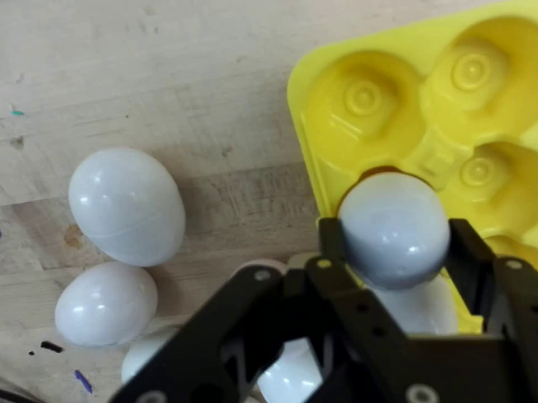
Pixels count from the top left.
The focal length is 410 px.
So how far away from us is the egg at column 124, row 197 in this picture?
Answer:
17.8cm
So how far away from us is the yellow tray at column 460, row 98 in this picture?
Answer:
18.0cm
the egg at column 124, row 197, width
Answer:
5.8cm
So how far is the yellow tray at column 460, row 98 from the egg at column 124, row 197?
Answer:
15.3cm
